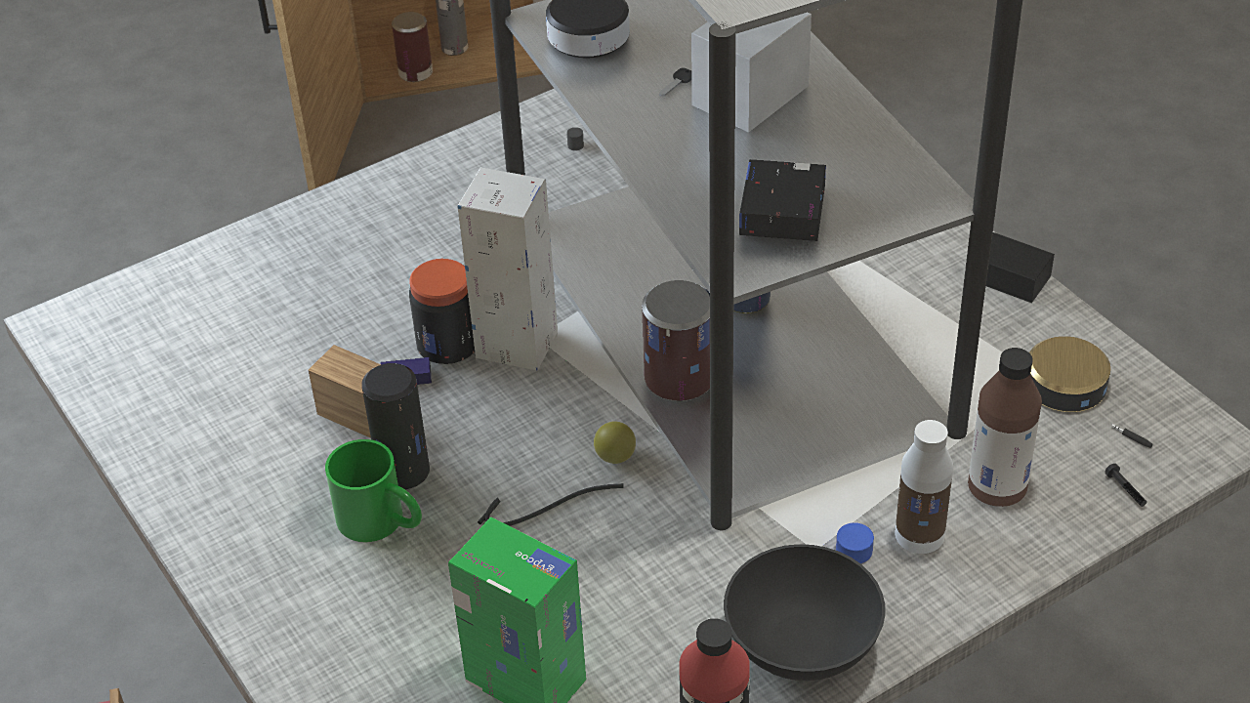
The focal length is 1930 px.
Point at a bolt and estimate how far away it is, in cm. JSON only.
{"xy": [1124, 483], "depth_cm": 190.5}
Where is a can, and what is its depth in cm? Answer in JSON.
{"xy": [397, 420], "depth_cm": 187.2}
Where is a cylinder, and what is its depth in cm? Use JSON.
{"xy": [575, 139], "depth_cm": 232.3}
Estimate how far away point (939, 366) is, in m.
2.047
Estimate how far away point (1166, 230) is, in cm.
334.9
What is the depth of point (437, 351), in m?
2.054
